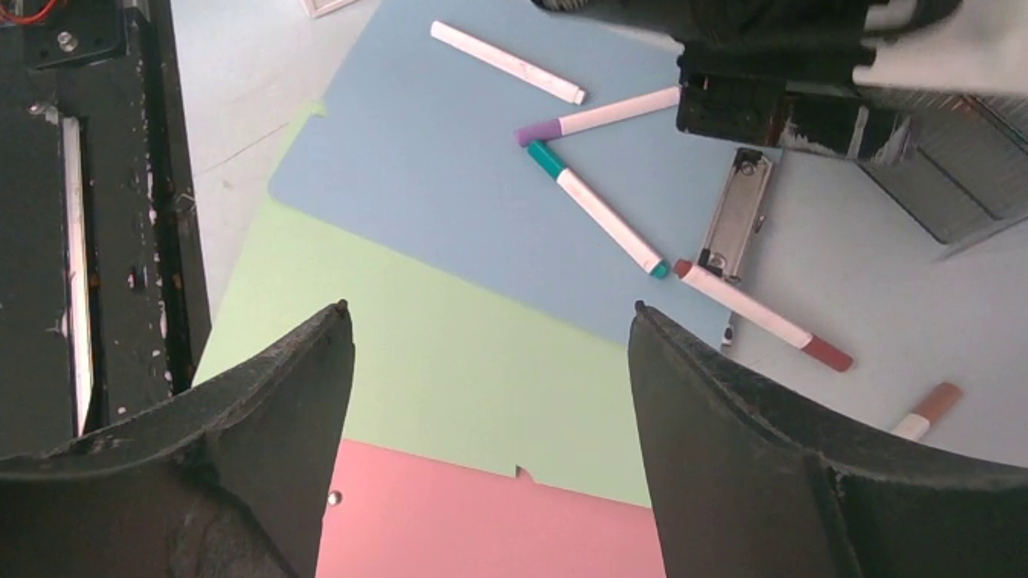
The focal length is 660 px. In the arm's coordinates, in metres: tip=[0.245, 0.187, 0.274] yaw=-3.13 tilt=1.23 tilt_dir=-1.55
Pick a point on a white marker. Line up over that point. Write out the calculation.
White marker: pixel (456, 38)
Going straight down, the gripper lands at: (497, 417)
Error right in the picture ≈ -0.029 m
Error up in the picture ≈ 0.263 m
Picture right, in the arm's axes = (cos(yaw), sin(yaw)) = (cos(-3.13), sin(-3.13)) = (-1.000, -0.012)
Picture up, in the arm's axes = (-sin(yaw), cos(yaw)) = (0.012, -1.000)
Move = error right * picture right + error up * picture up = -0.029 * (-1.000, -0.012) + 0.263 * (0.012, -1.000) = (0.032, -0.263) m
Target = tip + move = (0.245, 0.187) + (0.032, -0.263) = (0.277, -0.076) m
Distance to move = sqrt(0.032^2 + (-0.263)^2) = 0.265 m
Lined up to begin with (within 0.02 m)? 0.265 >= 0.02, so no
